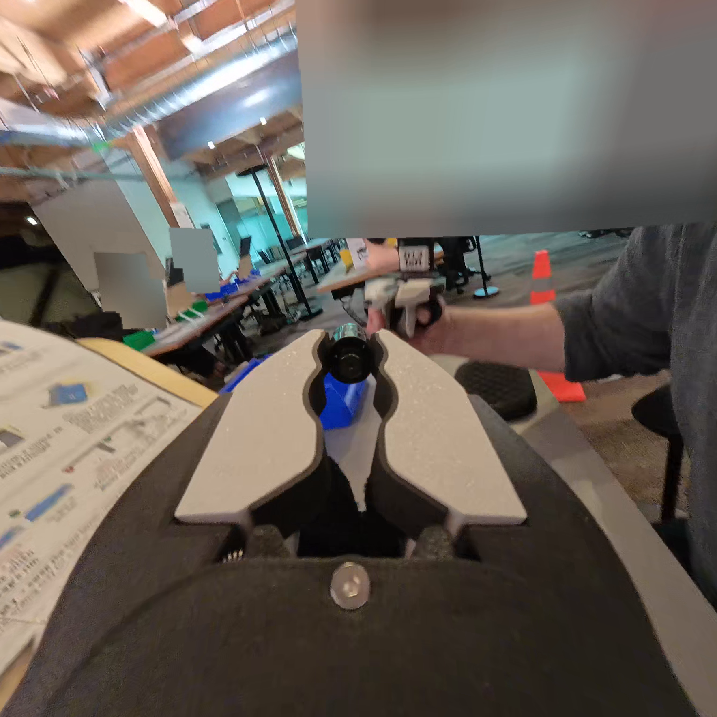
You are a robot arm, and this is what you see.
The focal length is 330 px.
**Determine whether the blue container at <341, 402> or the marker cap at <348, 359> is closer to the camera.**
The marker cap

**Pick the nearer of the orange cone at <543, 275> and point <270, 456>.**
Point <270, 456>

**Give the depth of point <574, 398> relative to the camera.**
156 cm

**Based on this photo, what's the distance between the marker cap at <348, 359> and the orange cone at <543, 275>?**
159 cm

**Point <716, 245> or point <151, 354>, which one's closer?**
Point <716, 245>

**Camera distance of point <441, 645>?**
4 cm

